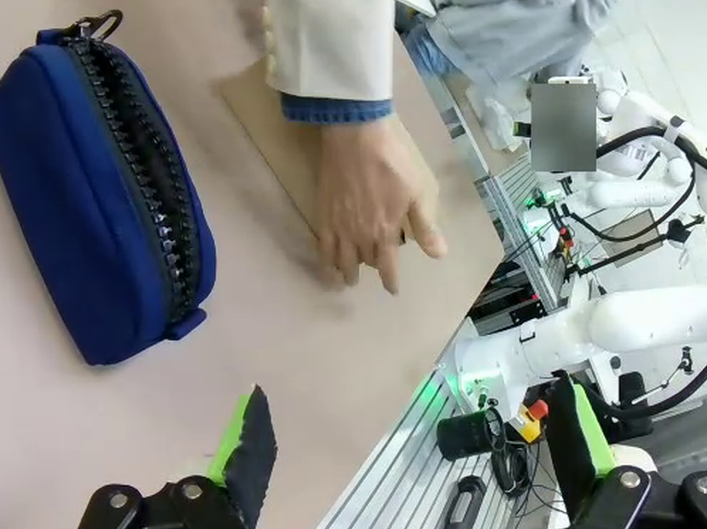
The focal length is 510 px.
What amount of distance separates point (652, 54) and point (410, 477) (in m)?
3.055

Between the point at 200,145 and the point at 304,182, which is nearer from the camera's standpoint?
the point at 200,145

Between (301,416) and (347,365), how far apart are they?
0.312 ft

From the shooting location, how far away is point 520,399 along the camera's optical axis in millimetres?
999

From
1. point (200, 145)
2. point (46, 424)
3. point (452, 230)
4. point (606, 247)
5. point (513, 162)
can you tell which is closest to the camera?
point (46, 424)

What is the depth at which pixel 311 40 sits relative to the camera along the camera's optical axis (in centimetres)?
39.3

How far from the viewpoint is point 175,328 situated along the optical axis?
0.245m

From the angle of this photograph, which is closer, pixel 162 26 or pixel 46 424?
pixel 46 424

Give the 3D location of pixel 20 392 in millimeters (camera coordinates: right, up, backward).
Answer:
(-198, -77, -255)

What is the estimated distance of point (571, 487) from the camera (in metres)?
0.111

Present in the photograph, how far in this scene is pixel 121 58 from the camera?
27.2 cm

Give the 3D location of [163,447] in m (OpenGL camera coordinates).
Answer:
(-0.131, -0.126, -0.323)

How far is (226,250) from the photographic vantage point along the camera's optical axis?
44.3cm

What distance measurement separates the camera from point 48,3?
0.351m

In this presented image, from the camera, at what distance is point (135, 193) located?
23.5 cm

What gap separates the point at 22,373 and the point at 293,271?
288mm

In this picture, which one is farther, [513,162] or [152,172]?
[513,162]

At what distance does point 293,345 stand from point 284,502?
144 mm

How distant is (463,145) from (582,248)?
1.015 meters

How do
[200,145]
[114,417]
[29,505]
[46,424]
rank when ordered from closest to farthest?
1. [29,505]
2. [46,424]
3. [114,417]
4. [200,145]

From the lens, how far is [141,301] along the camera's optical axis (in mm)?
225

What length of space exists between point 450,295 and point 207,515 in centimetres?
70.3

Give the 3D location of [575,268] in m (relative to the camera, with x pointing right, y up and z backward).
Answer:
(1.095, -0.028, -2.380)
